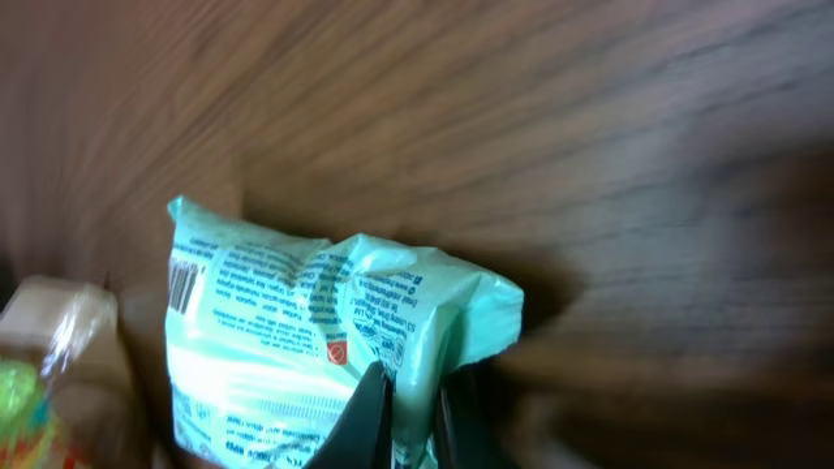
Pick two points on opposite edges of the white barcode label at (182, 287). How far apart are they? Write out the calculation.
Real size: about 1.4 cm
Edge pixels: (182, 313), (184, 261)
Size in the image = sqrt((184 - 182)^2 + (313 - 261)^2) = 52 px
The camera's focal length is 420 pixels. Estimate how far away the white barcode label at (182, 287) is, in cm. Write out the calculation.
Depth = focal length * real size / size in the image = 420 * 1.4 / 52 = 11.3 cm
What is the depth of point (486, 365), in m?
0.10
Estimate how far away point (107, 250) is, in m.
0.26
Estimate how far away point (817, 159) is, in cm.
6.3
